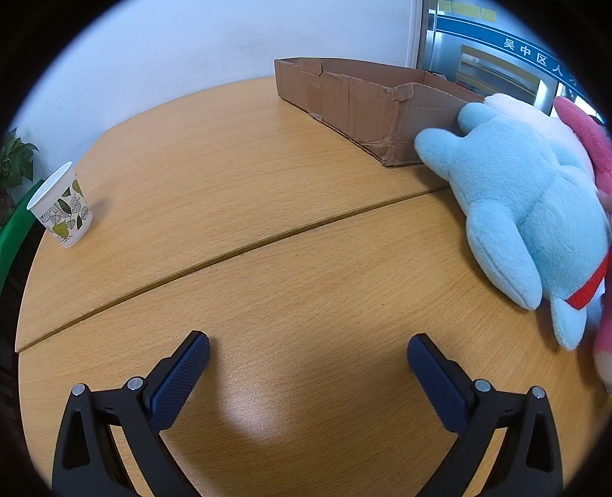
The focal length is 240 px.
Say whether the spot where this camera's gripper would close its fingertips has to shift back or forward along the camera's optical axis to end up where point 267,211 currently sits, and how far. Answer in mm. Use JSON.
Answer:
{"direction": "forward", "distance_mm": 39}

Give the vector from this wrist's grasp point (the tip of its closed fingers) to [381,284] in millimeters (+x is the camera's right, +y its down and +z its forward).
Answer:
(44, -23, 4)

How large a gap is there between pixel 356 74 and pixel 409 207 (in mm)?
319

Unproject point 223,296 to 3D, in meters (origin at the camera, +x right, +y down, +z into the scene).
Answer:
(-0.048, 0.018, 0.129)

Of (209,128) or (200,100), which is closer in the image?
(209,128)

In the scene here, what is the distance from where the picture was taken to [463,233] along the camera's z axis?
6.39 inches

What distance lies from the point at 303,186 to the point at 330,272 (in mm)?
87

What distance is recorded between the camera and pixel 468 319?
11.9 centimetres

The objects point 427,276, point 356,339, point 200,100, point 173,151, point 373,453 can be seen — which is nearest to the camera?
point 373,453

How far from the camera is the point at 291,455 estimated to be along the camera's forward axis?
0.262 ft

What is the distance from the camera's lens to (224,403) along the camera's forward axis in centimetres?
9.4

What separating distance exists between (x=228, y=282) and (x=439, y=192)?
0.202 metres

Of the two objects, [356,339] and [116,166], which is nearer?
[356,339]

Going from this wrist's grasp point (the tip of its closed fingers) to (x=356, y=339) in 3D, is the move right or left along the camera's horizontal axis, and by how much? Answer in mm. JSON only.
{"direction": "right", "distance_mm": 26}

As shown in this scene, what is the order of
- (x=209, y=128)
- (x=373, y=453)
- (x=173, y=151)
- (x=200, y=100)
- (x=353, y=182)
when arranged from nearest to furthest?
1. (x=373, y=453)
2. (x=353, y=182)
3. (x=173, y=151)
4. (x=209, y=128)
5. (x=200, y=100)

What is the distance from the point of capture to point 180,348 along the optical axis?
0.285 feet

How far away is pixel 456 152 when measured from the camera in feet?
0.455

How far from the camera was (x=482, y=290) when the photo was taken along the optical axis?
0.131m

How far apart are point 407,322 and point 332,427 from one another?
6.9cm

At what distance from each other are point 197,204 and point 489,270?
22.3 centimetres

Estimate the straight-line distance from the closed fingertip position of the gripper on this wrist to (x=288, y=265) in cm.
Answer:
3.7

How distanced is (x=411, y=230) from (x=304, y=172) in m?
0.106

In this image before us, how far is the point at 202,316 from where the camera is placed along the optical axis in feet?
0.396

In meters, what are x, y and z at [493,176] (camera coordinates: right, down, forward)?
(0.128, -0.060, 0.115)

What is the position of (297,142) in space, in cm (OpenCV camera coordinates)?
(-1.1, -13.9, 24.2)

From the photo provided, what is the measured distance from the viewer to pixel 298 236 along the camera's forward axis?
15.6 cm

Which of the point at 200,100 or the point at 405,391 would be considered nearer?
the point at 405,391
